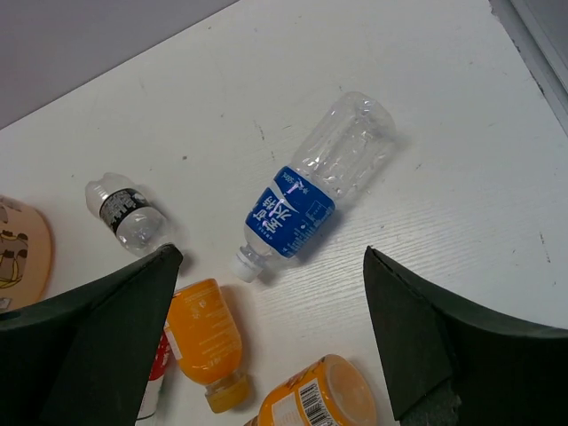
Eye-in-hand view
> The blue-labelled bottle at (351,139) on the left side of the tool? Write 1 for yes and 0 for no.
0
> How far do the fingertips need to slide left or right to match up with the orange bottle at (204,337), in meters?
0.066 meters to the left, approximately.
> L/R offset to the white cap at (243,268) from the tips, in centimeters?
Just about 3.3 centimeters to the left.
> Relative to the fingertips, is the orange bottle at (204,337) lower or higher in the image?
The orange bottle at (204,337) is lower in the image.
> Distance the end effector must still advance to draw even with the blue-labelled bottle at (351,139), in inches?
Estimated 7.7 inches.
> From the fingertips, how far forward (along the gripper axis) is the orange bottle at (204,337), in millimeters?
33 millimeters in the pointing direction.
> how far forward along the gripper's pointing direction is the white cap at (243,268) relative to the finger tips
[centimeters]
Approximately 9.3 centimeters.
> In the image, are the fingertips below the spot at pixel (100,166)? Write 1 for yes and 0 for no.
1.
